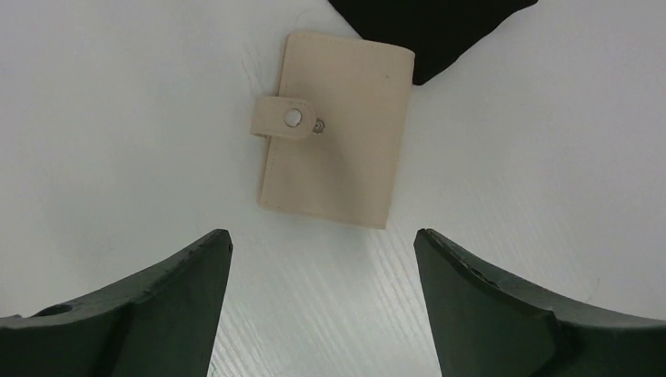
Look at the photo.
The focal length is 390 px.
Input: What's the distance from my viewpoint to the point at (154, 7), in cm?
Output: roughly 23.5 cm
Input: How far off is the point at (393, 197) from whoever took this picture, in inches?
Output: roughly 9.6 in
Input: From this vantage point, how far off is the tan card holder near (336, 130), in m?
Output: roughly 0.225 m
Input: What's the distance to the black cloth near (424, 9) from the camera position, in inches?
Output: roughly 9.2 in
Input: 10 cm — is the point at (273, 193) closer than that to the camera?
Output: no
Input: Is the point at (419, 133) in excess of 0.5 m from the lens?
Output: no
